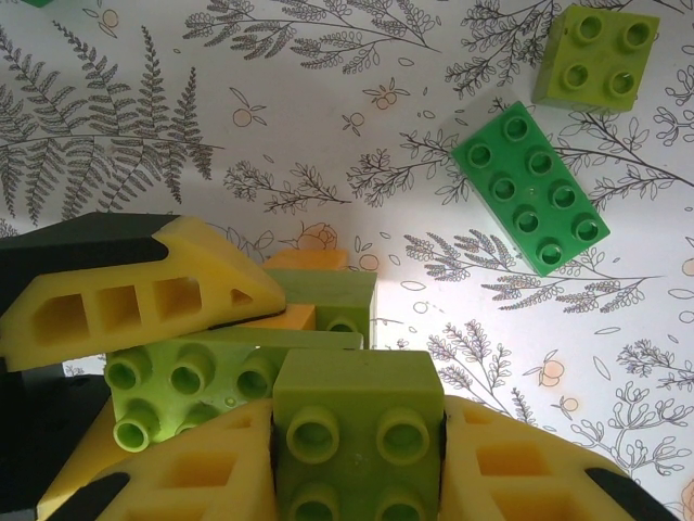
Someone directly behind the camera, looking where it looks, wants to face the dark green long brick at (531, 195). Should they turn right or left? right
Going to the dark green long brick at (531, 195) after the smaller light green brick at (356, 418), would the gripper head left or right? right
